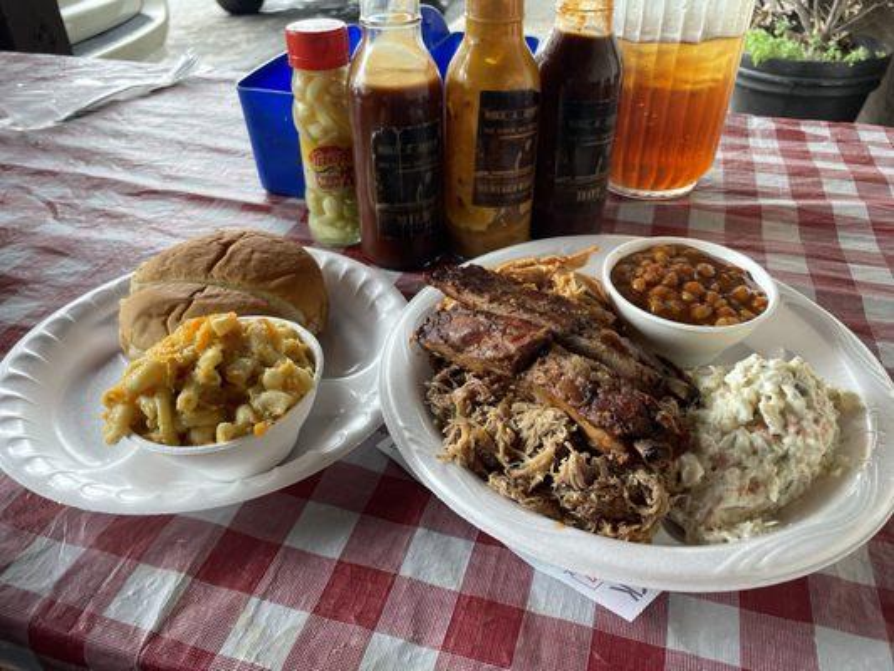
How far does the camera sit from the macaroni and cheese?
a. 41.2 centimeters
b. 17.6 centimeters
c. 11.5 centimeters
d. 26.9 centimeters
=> a.
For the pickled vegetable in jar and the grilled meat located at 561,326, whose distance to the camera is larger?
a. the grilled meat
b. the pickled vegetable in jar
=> b.
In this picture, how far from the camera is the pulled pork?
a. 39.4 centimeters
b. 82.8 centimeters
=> a.
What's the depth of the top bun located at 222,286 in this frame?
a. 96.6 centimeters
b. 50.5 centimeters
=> b.
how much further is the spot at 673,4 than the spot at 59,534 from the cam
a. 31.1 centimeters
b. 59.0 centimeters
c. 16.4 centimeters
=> c.
